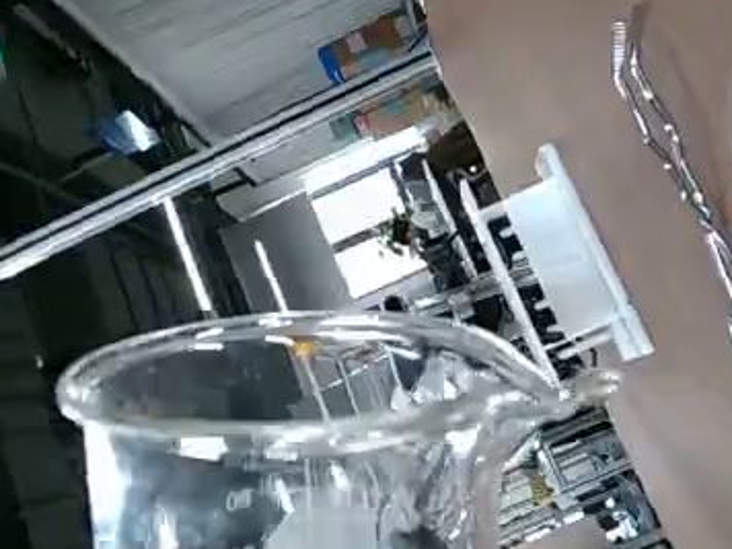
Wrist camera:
Q1. Quick one: the surface at (278,488) nearer the lens than the surface at (654,465)?
A1. Yes.

Q2. Quick one: the surface at (513,227) nearer the lens than the surface at (42,235)?
A2. Yes.

Q3. Quick one: the surface at (136,373) nearer the lens than the surface at (99,223)?
A3. Yes.

Q4. Give me the depth of the surface at (476,75). [cm]
A4. 100.0 centimeters.

